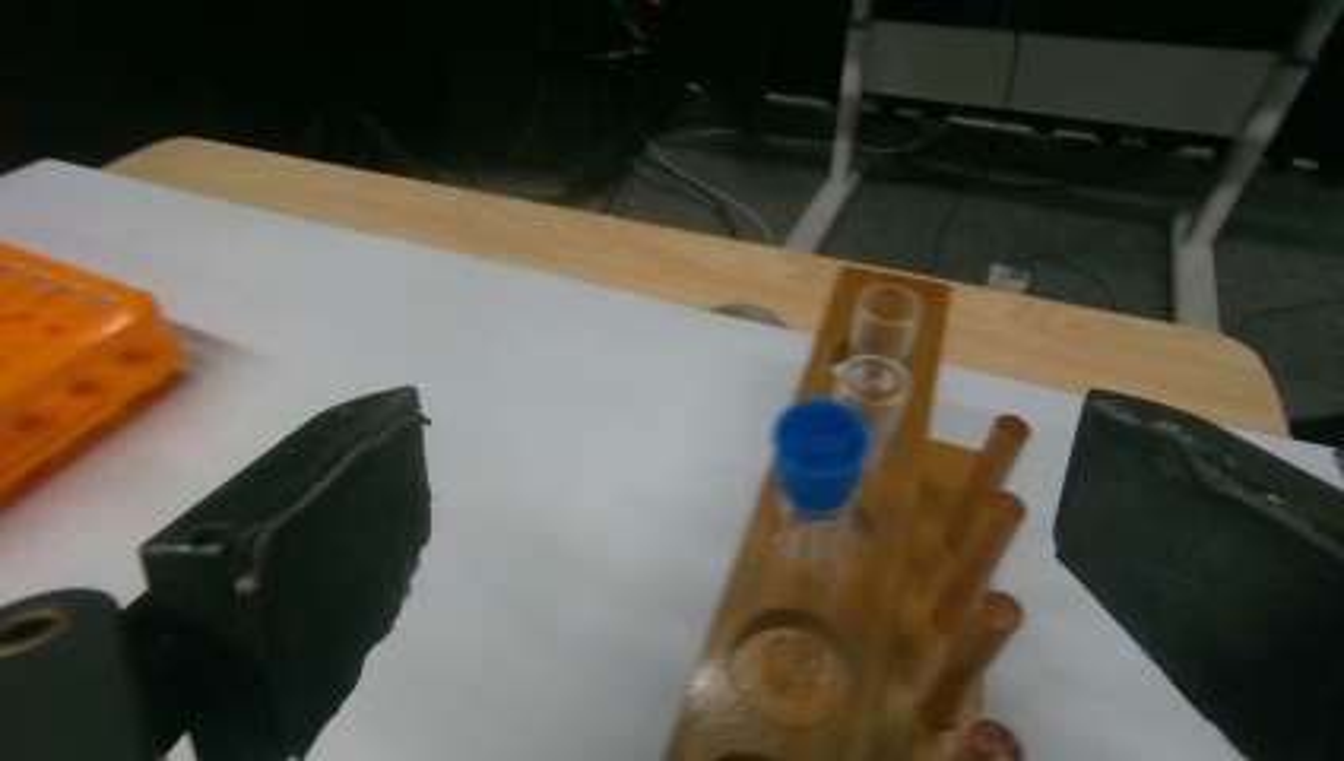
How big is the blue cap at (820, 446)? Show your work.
Actual size ≈ 2.0 cm
Endpoints: (820, 401), (820, 515)
Size in pixels = 515 - 401 = 114 px
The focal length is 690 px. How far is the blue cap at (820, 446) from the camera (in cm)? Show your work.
Depth = focal length · actual size / size in pixels = 690 · 2.0 / 114 = 12.1 cm
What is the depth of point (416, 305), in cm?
36.3
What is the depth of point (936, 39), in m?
1.396
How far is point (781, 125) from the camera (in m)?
1.965
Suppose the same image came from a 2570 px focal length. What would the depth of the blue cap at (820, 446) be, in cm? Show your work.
Depth = focal length · actual size / size in pixels = 2570 · 2.0 / 114 = 45.1 cm
